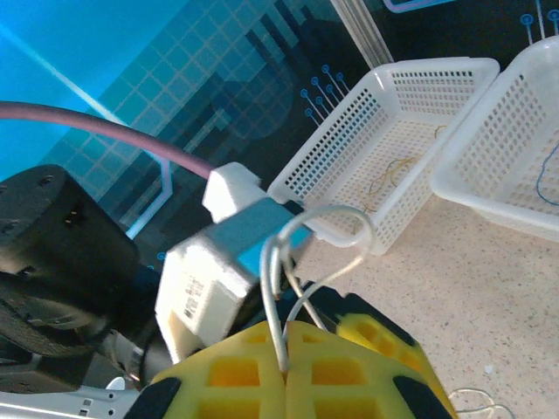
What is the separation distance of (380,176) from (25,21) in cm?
61.0

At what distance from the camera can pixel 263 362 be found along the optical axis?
70mm

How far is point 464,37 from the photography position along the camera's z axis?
0.607 metres

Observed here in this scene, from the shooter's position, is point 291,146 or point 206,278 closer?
point 206,278

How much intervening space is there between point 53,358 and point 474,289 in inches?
16.75

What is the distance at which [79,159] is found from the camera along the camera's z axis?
59.0 cm

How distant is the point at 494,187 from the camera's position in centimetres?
45.0

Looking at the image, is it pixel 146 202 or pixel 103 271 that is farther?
pixel 146 202

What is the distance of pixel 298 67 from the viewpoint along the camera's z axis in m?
0.722

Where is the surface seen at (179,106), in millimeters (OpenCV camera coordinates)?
(-189, -199, 638)

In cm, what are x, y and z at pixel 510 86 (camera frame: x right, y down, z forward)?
(29.5, -16.2, 43.5)

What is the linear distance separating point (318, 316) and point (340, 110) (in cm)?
56.1

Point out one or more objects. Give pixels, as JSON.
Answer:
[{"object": "pale cable", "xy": [278, 262]}]

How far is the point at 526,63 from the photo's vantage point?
43.6 cm

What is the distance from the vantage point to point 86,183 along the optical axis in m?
0.608

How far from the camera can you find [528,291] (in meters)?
0.375

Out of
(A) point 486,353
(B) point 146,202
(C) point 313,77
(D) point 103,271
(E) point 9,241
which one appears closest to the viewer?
(E) point 9,241

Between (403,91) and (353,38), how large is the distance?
20.7 cm
